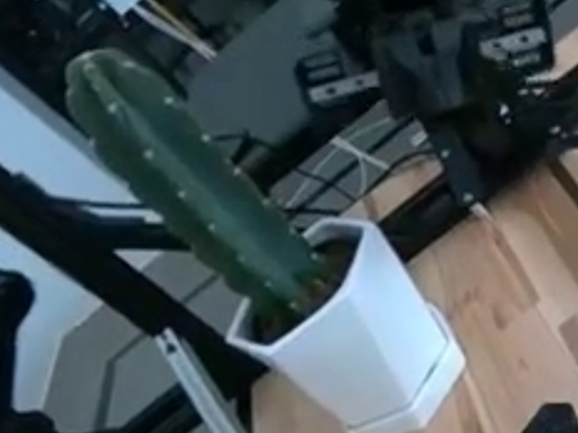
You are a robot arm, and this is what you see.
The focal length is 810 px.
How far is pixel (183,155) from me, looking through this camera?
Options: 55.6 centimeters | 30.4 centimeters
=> 55.6 centimeters
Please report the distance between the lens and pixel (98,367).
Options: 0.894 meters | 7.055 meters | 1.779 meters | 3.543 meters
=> 3.543 meters
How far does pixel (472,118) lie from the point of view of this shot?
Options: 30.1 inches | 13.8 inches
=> 30.1 inches
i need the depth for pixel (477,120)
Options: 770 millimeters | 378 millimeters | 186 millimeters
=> 770 millimeters
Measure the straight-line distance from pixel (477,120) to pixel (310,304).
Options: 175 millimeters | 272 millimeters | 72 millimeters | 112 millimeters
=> 272 millimeters
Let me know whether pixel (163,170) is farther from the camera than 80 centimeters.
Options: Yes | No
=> No
